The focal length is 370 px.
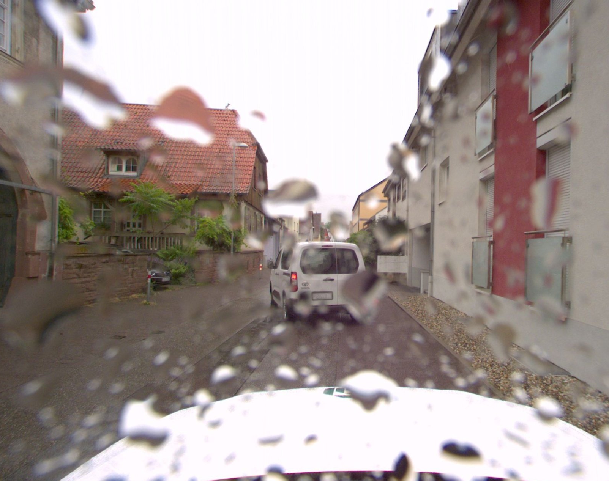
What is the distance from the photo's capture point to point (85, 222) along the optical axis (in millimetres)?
14123

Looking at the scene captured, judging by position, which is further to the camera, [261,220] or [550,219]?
[261,220]

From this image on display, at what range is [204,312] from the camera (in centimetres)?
934

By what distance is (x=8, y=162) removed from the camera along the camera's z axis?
8173 millimetres

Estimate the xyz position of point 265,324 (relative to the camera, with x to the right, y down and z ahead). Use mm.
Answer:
(-747, 1735, 7778)

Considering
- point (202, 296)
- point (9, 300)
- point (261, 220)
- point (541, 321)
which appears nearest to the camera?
point (541, 321)

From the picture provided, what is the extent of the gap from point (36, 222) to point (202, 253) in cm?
709

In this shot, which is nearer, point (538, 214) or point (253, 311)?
point (538, 214)

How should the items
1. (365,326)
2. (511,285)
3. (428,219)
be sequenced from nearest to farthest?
(511,285)
(365,326)
(428,219)

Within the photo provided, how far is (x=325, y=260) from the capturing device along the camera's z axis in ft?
25.1

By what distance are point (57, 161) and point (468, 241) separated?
9.72 metres

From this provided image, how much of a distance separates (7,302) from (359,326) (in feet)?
24.2

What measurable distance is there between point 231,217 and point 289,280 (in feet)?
35.6

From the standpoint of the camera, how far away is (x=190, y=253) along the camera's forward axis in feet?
55.4

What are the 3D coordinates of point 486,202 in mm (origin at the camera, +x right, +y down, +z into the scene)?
(4058, -831, 7748)

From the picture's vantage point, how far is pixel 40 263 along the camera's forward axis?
8.73m

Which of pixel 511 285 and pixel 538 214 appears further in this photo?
pixel 511 285

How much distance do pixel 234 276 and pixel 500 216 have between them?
13.4m

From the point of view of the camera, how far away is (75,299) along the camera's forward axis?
9.73 meters

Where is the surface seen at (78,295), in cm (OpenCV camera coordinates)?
(-548, 136, 983)

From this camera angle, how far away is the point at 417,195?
15701 millimetres

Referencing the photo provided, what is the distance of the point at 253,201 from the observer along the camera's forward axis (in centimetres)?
2242

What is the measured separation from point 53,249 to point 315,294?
6.05 metres
